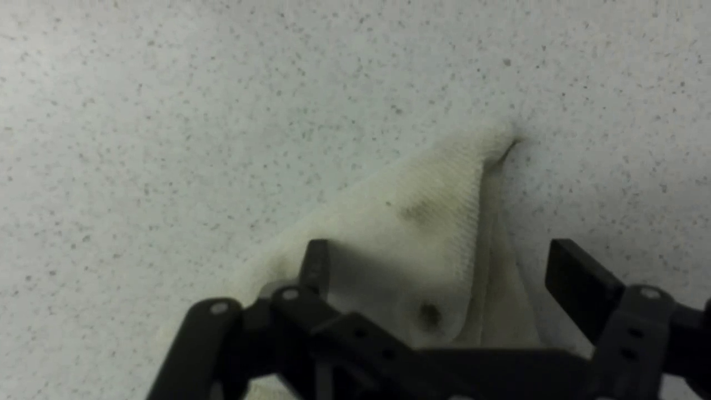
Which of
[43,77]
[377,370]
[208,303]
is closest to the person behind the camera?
[377,370]

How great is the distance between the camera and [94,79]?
0.155 metres

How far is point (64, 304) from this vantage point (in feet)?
0.554

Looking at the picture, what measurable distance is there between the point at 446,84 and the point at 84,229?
0.516ft

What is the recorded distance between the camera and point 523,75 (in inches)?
6.54

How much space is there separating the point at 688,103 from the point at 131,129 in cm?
22.9

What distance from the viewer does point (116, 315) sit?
171 millimetres

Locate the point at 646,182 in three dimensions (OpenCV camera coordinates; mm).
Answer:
(127, -8, 179)

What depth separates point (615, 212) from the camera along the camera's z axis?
7.09 inches

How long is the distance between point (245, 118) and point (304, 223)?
48mm

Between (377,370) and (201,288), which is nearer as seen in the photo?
(377,370)

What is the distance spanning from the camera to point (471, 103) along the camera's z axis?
16.6cm

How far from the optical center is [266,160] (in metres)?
0.164

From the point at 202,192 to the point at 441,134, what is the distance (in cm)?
10.0

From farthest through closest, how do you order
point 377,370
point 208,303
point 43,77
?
1. point 43,77
2. point 208,303
3. point 377,370

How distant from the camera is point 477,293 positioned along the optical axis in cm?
16.9

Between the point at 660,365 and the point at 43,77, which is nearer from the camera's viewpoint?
the point at 660,365

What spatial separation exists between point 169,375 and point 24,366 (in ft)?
0.449

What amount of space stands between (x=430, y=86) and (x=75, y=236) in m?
0.155

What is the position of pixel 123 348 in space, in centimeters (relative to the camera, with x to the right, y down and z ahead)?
(-9.9, 6.3, 17.4)

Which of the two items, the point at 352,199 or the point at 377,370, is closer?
the point at 377,370

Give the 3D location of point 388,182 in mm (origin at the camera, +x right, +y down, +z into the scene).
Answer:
(13, -8, 164)

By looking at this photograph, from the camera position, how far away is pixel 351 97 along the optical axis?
6.39 inches
